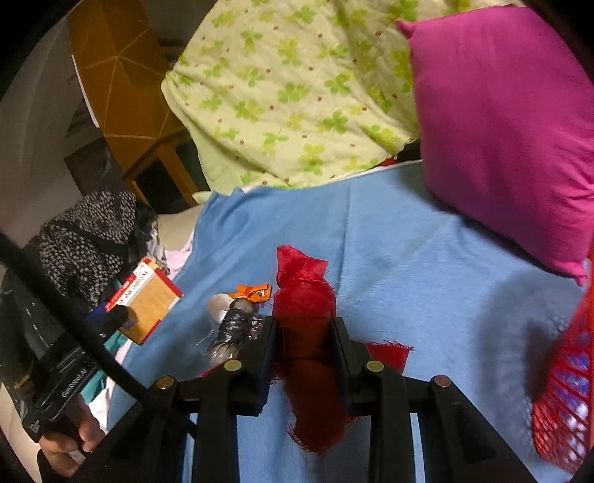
[request] the orange scrap near (253,292) vs pixel (284,254), which is further away
[reply] The orange scrap near (253,292).
[request] Of pixel (214,217) and pixel (142,296), which one is farther from the camera?
[reply] Pixel (214,217).
[request] Are the camera and pixel (198,292) separated by more than 20 cm?
[reply] Yep.
[request] Say the depth of pixel (267,89).
[reply] About 72.8 cm.
[request] What depth would a depth sensor at the camera report for pixel (256,165)?
[reply] About 84.2 cm.
[request] Camera-to-pixel (170,169) range?
[reply] About 87.7 cm.
